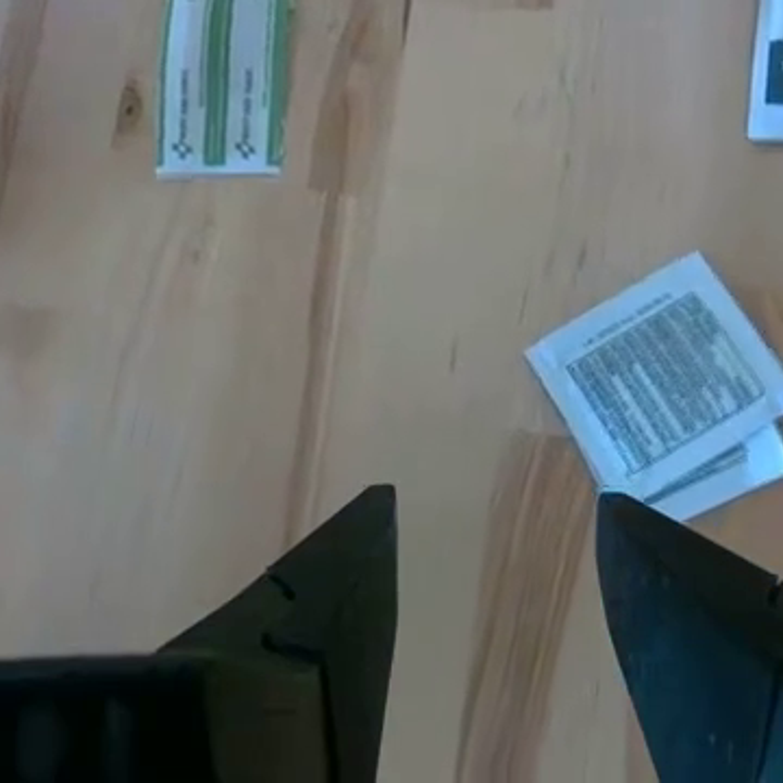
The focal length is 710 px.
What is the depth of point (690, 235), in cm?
19.9
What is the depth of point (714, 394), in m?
0.190
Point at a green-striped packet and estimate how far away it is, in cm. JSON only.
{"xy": [225, 55], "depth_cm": 21.8}
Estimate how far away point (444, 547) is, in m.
0.195
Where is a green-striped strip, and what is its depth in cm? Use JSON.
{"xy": [220, 133], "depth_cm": 21.5}
